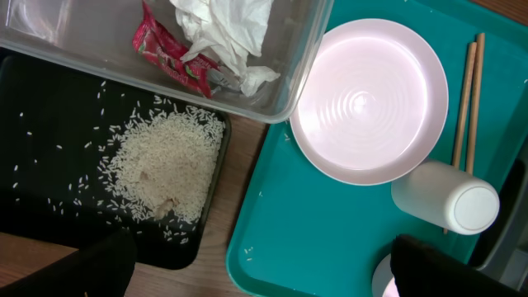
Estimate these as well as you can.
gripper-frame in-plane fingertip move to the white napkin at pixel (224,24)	left: 3.8 centimetres and up: 6.7 centimetres
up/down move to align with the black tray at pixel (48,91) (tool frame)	up: 0.1 centimetres
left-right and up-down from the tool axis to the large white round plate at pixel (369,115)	right: 12.5 centimetres and down: 3.2 centimetres
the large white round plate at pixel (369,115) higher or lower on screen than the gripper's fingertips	higher
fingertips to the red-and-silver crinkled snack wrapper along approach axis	20.3 centimetres
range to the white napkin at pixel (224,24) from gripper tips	21.8 centimetres
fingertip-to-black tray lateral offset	left: 23.9 centimetres
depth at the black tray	29.2 centimetres
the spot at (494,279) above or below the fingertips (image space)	below
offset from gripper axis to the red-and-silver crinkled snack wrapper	left: 10.6 centimetres and up: 5.2 centimetres
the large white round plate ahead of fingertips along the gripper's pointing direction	23.7 centimetres
